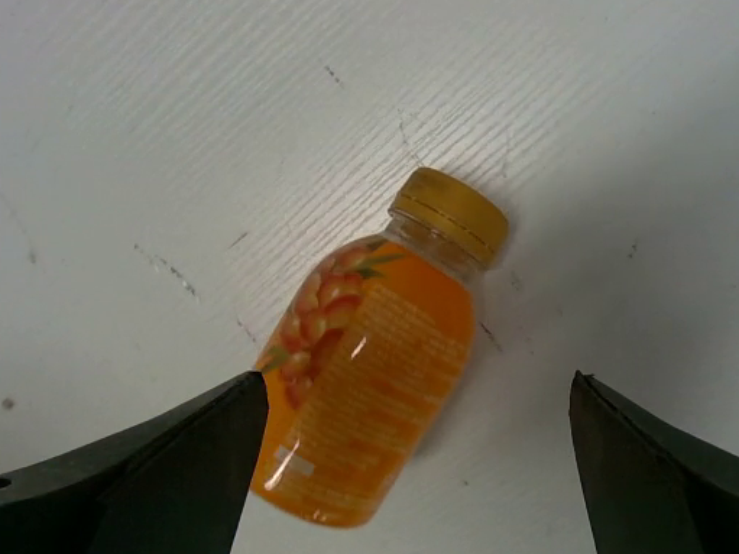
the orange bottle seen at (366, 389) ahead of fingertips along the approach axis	1.3 centimeters
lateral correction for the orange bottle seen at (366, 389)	left
